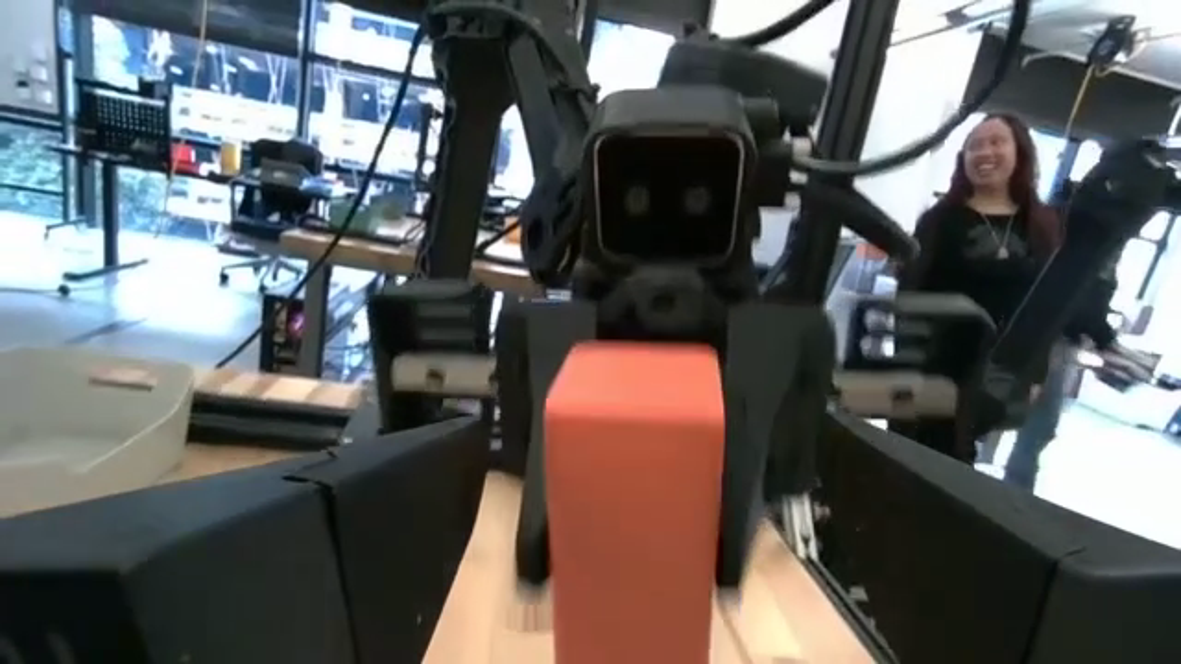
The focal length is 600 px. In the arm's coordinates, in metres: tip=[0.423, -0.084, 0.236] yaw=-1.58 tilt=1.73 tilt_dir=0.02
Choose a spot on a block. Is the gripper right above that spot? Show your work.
Block: at (632, 484)
Where the gripper would land: (652, 441)
Offset right in the image ≈ -0.003 m
Offset up in the image ≈ -0.007 m
Image right, in the arm's axes = (cos(yaw), sin(yaw)) = (cos(-1.58), sin(-1.58)) = (-0.009, -1.000)
Image up, in the arm's axes = (-sin(yaw), cos(yaw)) = (1.000, -0.009)
Move = offset right · image right + offset up · image up = -0.003 · (-0.009, -1.000) + (-0.007) · (1.000, -0.009) = (-0.007, 0.003) m
New position = tip + move = (0.423, -0.084) + (-0.007, 0.003) = (0.416, -0.081) m
Distance to move = √((-0.007)² + 0.003²) = 0.008 m
Lined up (within 0.02 m)? 0.008 < 0.02, so yes
